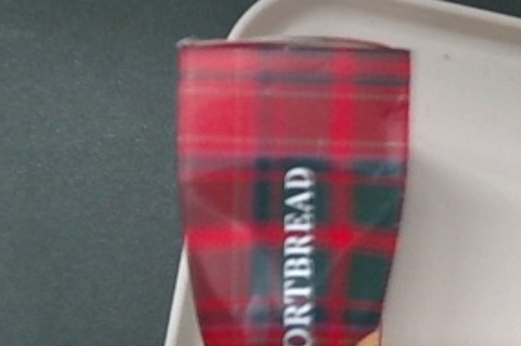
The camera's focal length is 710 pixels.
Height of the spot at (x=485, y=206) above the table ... 0.00 metres.
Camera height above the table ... 0.22 metres.
